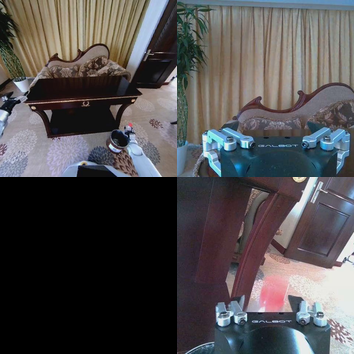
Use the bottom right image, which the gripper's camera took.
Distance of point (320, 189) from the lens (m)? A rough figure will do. The depth is 1.61m.
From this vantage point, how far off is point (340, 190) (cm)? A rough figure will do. That's 168cm.
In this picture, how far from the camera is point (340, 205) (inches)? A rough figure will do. About 68in.
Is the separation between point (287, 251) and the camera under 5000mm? Yes
